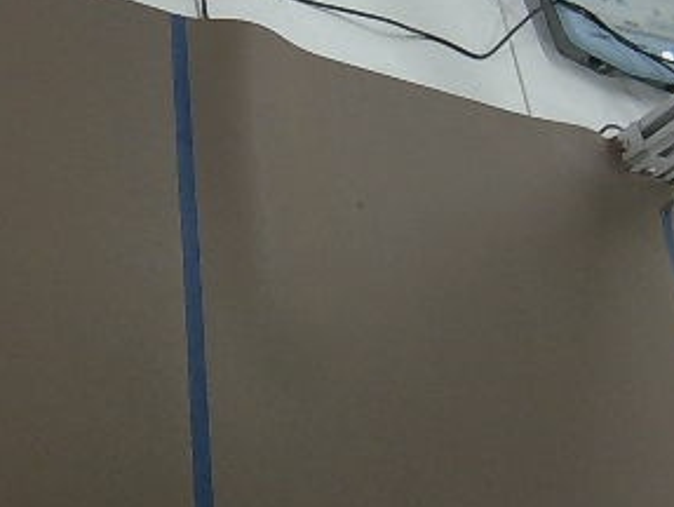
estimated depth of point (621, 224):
81.3 cm
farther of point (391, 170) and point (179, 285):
point (391, 170)
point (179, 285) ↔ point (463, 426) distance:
18.5 cm
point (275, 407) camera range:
57.1 cm
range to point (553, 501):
64.5 cm
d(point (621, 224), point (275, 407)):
35.3 cm
